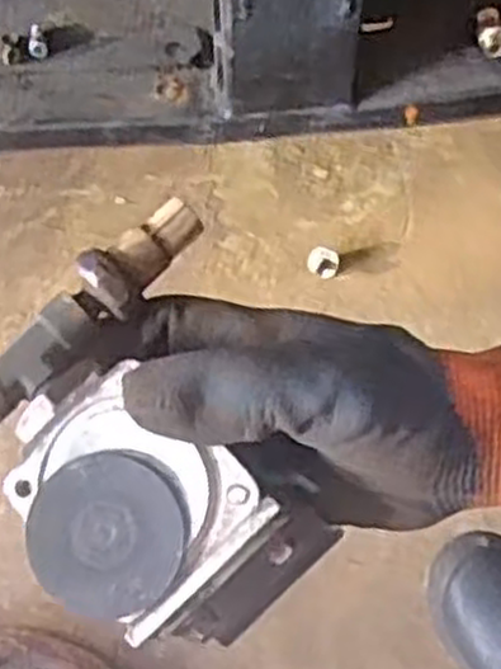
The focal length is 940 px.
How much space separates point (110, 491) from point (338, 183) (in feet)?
2.487

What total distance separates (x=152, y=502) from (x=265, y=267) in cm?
67.2

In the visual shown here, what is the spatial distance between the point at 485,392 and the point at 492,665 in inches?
17.97

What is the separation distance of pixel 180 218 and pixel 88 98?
242 mm

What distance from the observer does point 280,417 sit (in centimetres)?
27.3

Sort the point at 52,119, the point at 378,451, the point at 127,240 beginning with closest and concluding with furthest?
the point at 378,451
the point at 127,240
the point at 52,119

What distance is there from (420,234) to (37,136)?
0.526m

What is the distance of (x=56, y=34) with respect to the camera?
0.554 m

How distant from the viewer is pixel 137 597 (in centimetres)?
27.8

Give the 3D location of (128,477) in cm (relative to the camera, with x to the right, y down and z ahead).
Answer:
(-3.7, 4.4, 28.4)

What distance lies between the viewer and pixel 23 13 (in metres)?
0.565

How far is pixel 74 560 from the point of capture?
0.925ft

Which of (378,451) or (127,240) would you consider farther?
(127,240)

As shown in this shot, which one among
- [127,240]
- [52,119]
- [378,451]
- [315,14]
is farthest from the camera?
[52,119]

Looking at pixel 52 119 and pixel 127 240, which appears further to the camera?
pixel 52 119

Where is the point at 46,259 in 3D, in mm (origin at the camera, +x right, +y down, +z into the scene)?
(-204, -74, 943)

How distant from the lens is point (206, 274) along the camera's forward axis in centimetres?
93.7

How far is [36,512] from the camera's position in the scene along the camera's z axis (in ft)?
0.931

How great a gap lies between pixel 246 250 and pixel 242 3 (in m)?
0.506

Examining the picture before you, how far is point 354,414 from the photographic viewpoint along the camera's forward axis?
0.277 m

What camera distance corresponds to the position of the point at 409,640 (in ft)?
2.385

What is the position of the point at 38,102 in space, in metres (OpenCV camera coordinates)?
(-0.118, -0.129, 0.527)

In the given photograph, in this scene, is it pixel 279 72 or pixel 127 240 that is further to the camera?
pixel 279 72
